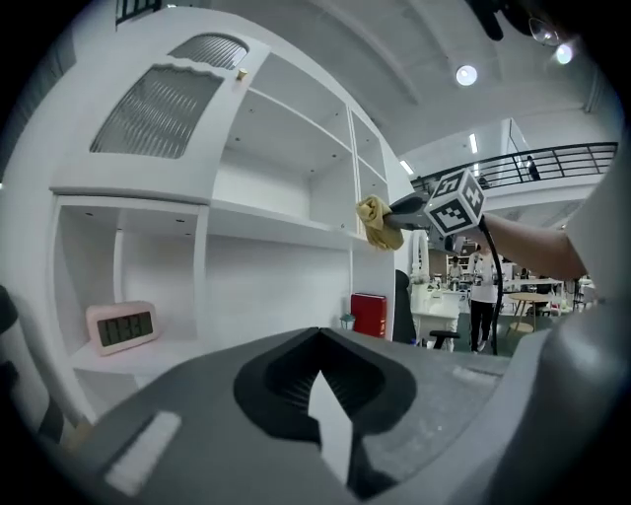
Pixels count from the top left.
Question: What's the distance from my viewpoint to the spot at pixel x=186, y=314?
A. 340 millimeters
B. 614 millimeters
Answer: A. 340 millimeters

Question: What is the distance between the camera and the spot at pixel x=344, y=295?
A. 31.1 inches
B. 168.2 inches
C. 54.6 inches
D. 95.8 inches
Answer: A. 31.1 inches

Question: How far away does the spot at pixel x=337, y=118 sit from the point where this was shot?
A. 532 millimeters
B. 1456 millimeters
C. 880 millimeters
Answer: A. 532 millimeters

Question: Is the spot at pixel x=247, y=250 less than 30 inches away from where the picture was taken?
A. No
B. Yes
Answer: B. Yes

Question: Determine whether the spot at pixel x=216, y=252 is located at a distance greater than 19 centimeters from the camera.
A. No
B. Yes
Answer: B. Yes

